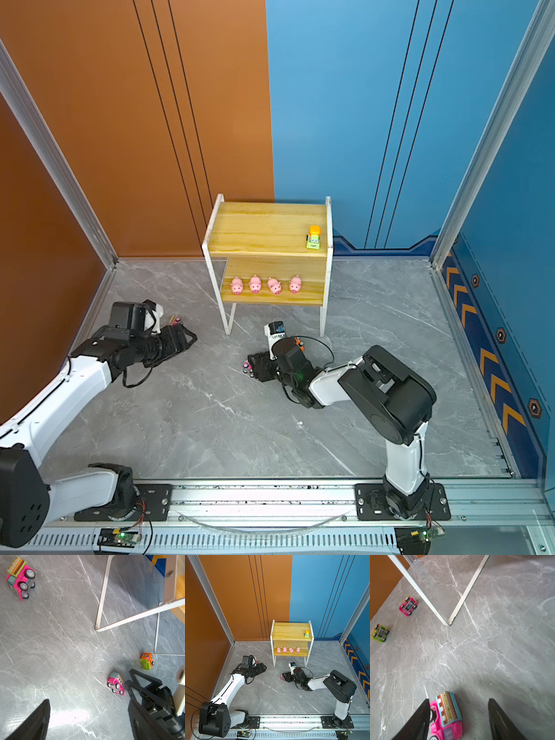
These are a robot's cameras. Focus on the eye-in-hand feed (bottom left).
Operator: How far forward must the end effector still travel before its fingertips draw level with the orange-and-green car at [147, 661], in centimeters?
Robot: 21.1 centimeters
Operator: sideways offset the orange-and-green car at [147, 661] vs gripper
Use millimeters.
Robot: 185 millimeters to the right
